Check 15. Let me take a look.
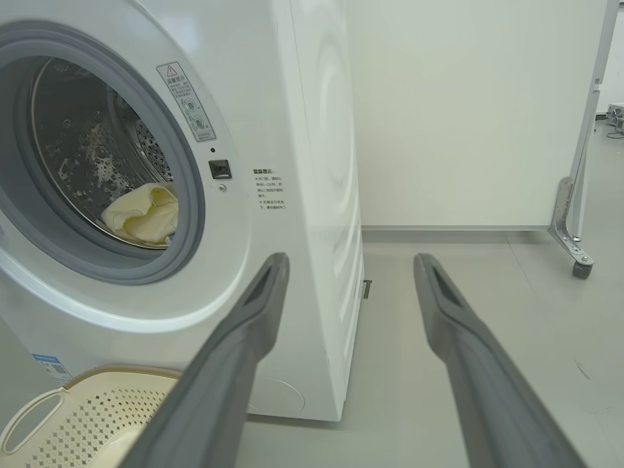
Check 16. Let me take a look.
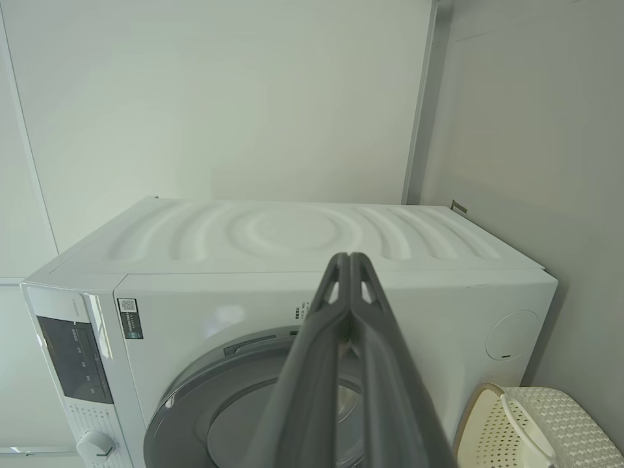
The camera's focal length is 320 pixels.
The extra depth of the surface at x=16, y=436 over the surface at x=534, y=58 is forty-eight centimetres.
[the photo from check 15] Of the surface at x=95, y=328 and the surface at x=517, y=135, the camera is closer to the surface at x=95, y=328.
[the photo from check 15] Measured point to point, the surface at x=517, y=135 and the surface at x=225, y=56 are eighty-seven centimetres apart.
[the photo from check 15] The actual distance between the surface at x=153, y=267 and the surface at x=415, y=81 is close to eighty centimetres.
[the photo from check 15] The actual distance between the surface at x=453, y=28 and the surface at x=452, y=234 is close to sixty-three centimetres.
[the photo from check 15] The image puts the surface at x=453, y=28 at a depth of eighty-one centimetres.
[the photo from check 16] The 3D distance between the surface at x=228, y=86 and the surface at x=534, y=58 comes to eighty centimetres.
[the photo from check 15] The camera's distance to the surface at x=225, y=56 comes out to thirty-one centimetres.
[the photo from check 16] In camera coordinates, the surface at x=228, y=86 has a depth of one hundred centimetres.
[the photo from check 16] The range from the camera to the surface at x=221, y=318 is forty-seven centimetres.
